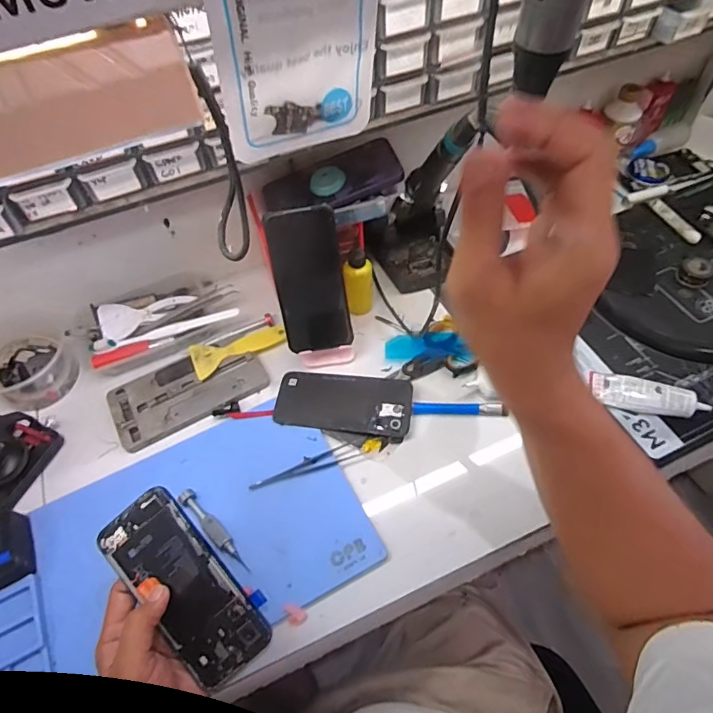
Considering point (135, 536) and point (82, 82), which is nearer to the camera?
point (82, 82)

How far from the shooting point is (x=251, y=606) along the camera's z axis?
411 mm

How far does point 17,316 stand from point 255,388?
31.7 centimetres

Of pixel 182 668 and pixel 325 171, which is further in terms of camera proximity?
pixel 325 171

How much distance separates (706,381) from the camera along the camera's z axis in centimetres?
58.8

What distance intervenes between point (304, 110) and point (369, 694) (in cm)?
58.0

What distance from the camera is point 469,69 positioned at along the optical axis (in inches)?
19.29

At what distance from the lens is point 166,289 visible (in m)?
0.68

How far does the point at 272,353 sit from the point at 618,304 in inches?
17.77

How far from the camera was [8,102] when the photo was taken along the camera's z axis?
199mm

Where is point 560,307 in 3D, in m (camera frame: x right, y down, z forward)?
(0.099, -0.024, 0.242)

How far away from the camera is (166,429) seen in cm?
57.6

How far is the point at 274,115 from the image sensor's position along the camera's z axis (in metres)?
0.25

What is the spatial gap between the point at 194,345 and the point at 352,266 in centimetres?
22.6

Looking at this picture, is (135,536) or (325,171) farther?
(325,171)

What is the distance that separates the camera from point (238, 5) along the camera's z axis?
0.20 metres

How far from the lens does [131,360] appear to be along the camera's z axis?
61.4 centimetres

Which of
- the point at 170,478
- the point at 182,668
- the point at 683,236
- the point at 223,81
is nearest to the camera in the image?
the point at 223,81

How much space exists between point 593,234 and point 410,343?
0.41 metres

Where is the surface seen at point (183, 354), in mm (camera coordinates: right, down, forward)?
(-218, -3, 628)

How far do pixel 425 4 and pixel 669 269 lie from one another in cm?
48.4

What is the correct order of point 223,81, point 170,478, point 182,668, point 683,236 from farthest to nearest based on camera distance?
point 683,236 → point 170,478 → point 182,668 → point 223,81

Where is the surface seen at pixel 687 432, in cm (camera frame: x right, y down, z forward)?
(36.6, 8.4, 55.0)
